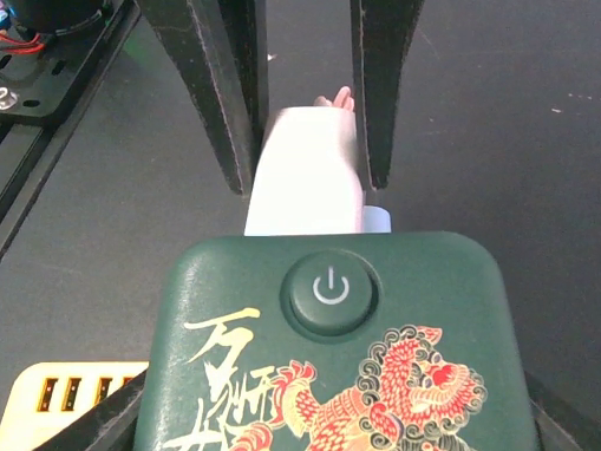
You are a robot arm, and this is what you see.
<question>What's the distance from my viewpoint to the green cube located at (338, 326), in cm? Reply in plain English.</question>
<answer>The camera sees the green cube located at (338, 326) at a depth of 6.9 centimeters.</answer>
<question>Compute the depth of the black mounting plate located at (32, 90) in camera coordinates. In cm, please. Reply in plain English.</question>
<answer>Along the camera's viewing axis, the black mounting plate located at (32, 90) is 30.3 centimeters out.</answer>
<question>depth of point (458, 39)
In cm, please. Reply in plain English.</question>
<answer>The distance between the lens and point (458, 39) is 33.7 centimeters.</answer>
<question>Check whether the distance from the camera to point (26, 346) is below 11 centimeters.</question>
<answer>no</answer>
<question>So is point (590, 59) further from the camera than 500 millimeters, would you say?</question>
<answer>no</answer>
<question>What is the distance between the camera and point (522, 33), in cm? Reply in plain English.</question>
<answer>The z-distance from the camera to point (522, 33) is 33.8 centimeters.</answer>
